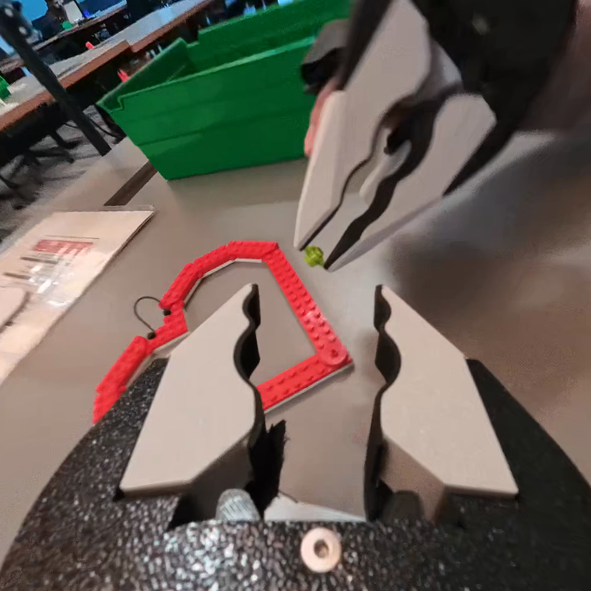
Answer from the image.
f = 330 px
Prompt: What's the distance to the spot at pixel (499, 82) from the camera position, in m? Tell me briefly.
Response: That's 0.150 meters.

Prompt: Tell me the distance between the camera and the spot at pixel (481, 58). (in m) Tell me briefly.
Response: It's about 0.145 meters away.

Prompt: Can you tell how far the spot at pixel (347, 338) is from the camera, in m? Tell me briefly.
Response: Around 0.211 meters.

Prompt: Estimate how far from the lens the spot at pixel (243, 163) is. (in m) Tell me briefly.
Response: The depth is 0.418 meters.

Prompt: Depth comparison between the spot at pixel (84, 346) and the spot at pixel (542, 395): which is farther? Tell me briefly.
Response: The spot at pixel (84, 346) is the more distant one.

Prompt: Find the distance between the spot at pixel (116, 70) and the camera. (in m) Tell me briefly.
Response: Roughly 1.924 meters.

Prompt: What's the length of the vector from the spot at pixel (116, 70) to the spot at pixel (243, 163), in m? Tell me briefly.
Response: 2.016 meters

Prompt: Roughly how far is the spot at pixel (542, 395) from the spot at pixel (84, 346) in the actual scene, in m? Tell me briefly.
Response: Looks like 0.333 meters.

